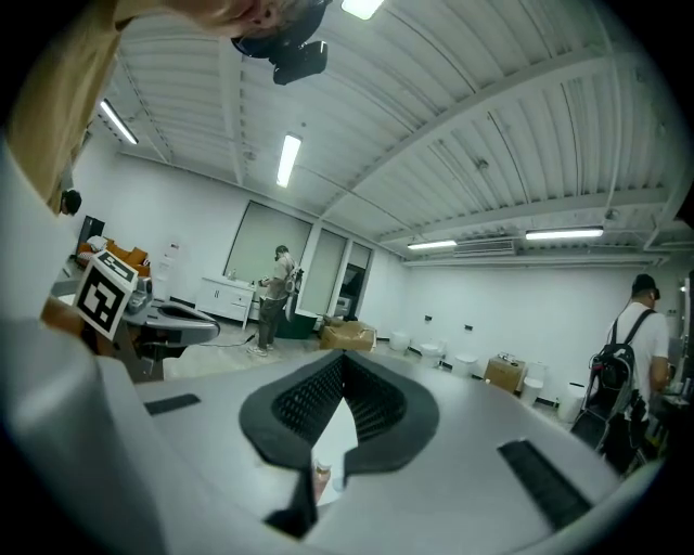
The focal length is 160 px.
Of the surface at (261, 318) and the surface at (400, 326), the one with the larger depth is the surface at (400, 326).
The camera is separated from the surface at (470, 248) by 282 centimetres.
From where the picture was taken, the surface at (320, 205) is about 345 centimetres away.
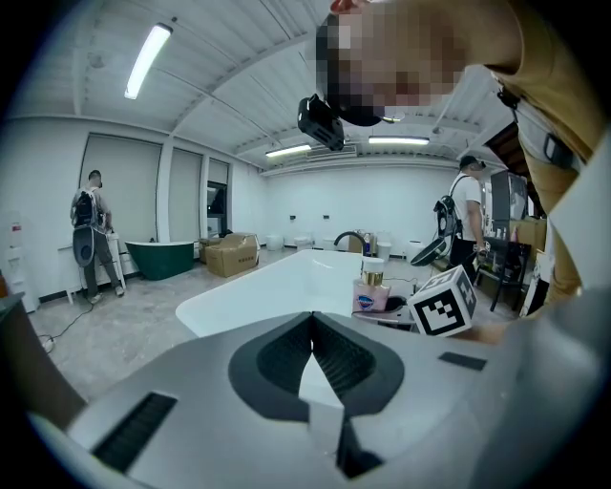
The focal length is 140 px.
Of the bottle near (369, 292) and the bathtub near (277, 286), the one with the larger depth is the bathtub.
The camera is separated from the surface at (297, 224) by 444 centimetres.
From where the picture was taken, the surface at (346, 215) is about 387 centimetres away.
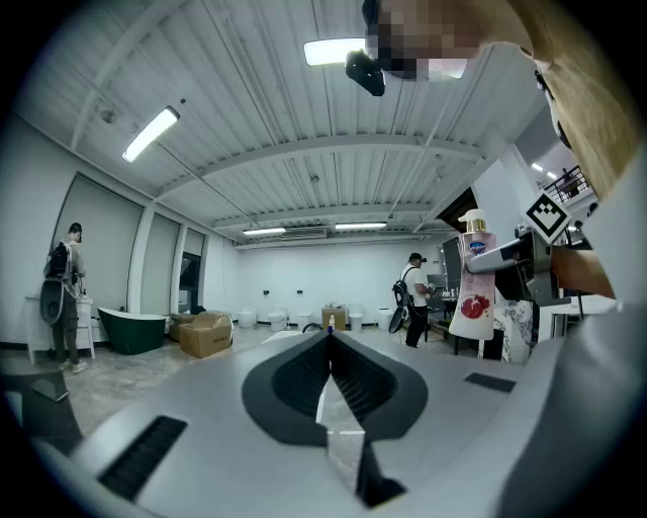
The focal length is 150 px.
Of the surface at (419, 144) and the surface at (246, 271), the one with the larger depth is the surface at (246, 271).
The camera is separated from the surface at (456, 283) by 236 centimetres.
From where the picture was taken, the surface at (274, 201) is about 292 centimetres away.
